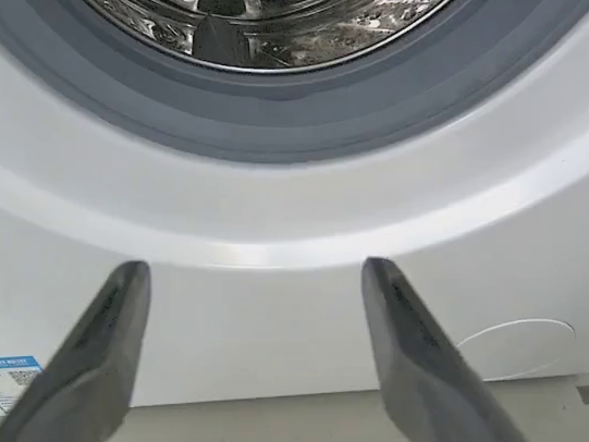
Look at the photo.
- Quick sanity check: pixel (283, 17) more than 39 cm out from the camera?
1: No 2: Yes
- 2
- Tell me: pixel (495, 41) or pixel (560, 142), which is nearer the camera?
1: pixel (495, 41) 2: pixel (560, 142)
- 1
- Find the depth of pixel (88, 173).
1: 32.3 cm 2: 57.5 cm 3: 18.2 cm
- 1
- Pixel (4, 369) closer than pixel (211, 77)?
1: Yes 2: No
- 2
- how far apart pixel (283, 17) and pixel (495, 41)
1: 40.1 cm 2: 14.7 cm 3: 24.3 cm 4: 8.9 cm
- 1
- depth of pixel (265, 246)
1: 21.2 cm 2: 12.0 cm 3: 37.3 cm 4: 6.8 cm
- 3
